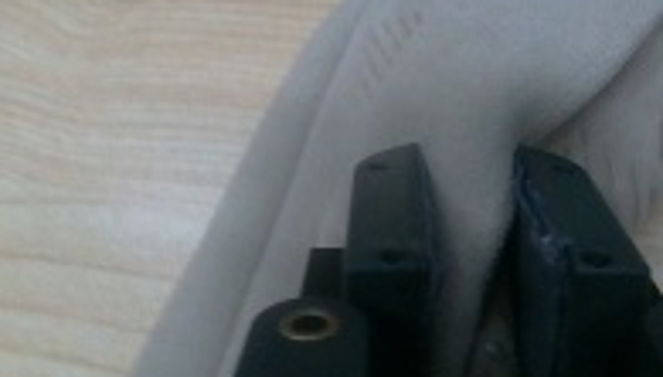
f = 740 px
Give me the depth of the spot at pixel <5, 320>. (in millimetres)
About 130 mm from the camera.

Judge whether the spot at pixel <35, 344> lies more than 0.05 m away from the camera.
yes

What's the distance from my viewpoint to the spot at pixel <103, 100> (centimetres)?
Close to 15.3 cm.

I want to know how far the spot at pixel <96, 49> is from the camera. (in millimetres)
Roughly 161 mm.

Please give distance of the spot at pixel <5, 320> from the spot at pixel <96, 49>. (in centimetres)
Best guess: 6.1 cm.

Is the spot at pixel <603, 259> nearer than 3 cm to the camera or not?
no

